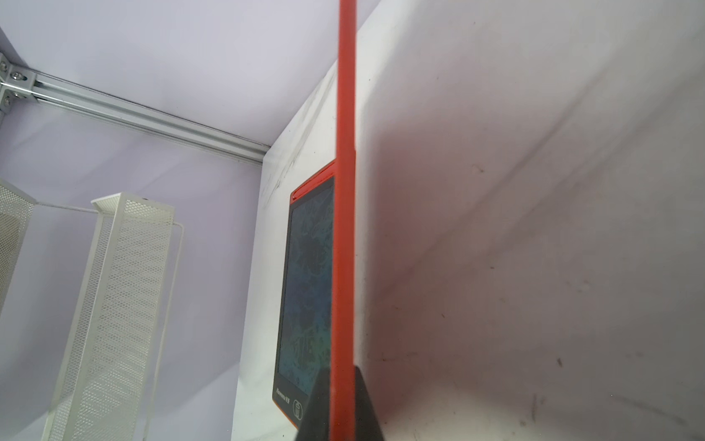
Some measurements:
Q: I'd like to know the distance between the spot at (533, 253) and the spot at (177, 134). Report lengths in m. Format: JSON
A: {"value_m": 0.562}
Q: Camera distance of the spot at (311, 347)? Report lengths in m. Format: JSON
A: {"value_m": 0.250}
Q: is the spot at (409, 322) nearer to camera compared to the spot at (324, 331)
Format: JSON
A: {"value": true}
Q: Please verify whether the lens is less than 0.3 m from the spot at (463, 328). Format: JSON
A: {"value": true}
